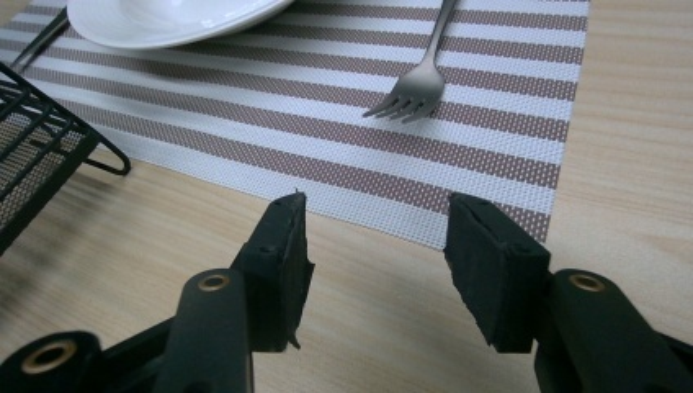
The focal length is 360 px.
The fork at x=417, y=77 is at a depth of 174 mm.
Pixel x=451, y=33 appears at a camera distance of 188 mm.
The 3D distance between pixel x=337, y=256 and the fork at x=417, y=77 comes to 96 mm.
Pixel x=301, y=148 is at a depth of 171 mm.
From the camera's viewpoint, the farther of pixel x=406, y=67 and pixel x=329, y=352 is pixel x=406, y=67.
